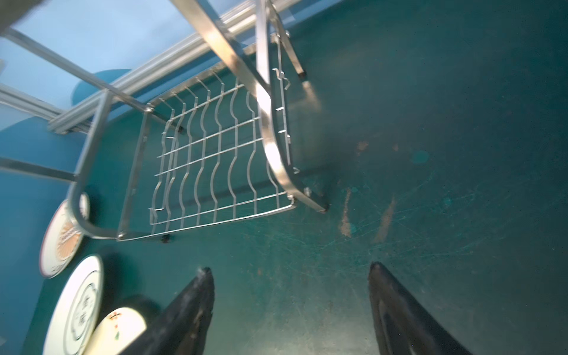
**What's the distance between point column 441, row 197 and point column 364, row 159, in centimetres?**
approx. 9.2 cm

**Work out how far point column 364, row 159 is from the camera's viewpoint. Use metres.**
approx. 0.270 m

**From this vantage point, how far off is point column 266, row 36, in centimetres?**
approx. 20.1 cm

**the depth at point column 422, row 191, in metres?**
approx. 0.231 m

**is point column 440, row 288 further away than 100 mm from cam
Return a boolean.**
true

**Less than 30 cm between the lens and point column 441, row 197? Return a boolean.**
true

